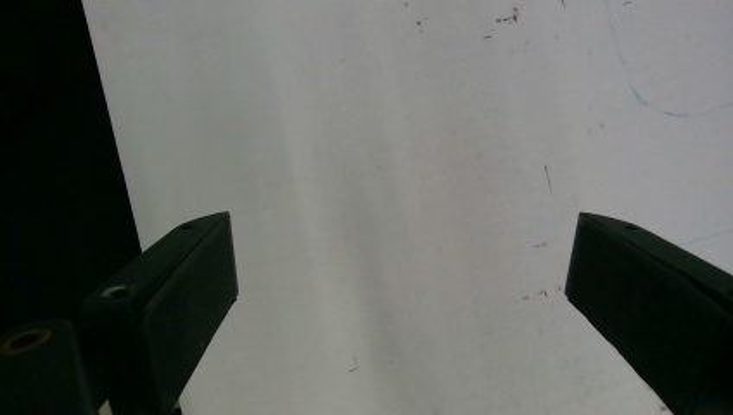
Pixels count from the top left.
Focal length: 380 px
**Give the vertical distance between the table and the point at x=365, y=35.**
Around 0.0 centimeters.

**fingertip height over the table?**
Around 10.3 centimeters.

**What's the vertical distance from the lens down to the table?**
Around 21.6 centimeters.

